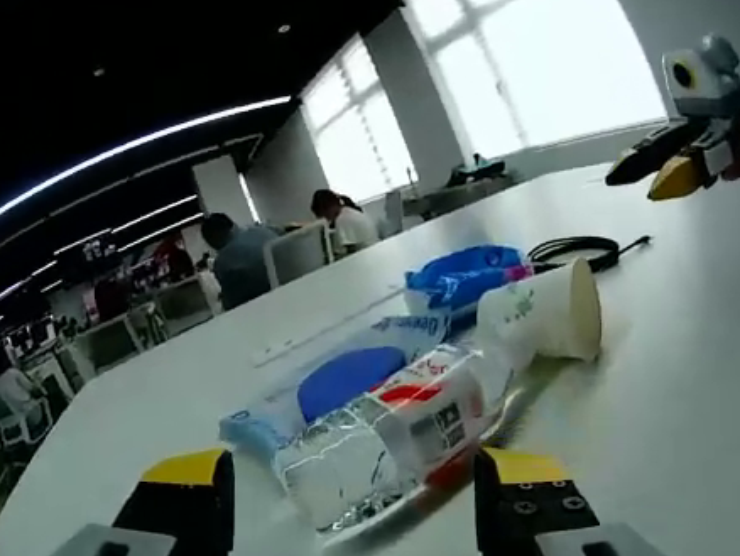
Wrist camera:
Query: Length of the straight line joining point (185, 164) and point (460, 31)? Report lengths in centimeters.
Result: about 437 cm
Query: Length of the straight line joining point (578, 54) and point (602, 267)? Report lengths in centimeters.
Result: about 223 cm
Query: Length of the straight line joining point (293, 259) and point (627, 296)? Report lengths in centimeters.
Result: about 166 cm
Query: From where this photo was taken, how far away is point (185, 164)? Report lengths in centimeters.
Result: about 482 cm
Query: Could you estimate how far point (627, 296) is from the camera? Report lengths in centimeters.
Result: about 27 cm
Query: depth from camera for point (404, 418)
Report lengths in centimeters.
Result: about 16 cm
